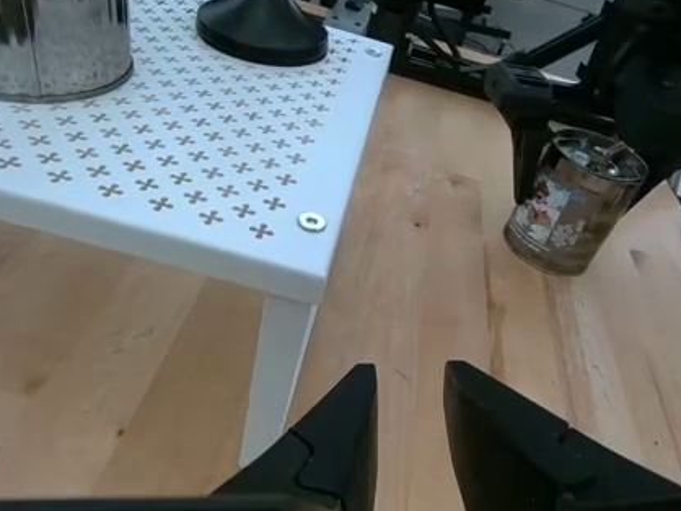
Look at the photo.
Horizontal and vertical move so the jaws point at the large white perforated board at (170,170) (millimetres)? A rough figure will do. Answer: Roughly 73 mm left and 33 mm up.
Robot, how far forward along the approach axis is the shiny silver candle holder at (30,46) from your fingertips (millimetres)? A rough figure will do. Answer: Around 95 mm to go.
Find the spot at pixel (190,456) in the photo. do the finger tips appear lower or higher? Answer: The finger tips are higher in the photo.
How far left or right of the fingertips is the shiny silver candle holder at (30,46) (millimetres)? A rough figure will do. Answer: Maybe 120 mm left.
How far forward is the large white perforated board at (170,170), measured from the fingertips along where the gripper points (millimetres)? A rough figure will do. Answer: I'd say 81 mm.
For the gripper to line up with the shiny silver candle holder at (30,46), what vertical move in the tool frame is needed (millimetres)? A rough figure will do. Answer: A correction of 72 mm up.
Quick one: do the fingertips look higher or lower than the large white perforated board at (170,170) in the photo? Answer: The fingertips are lower in the photo.
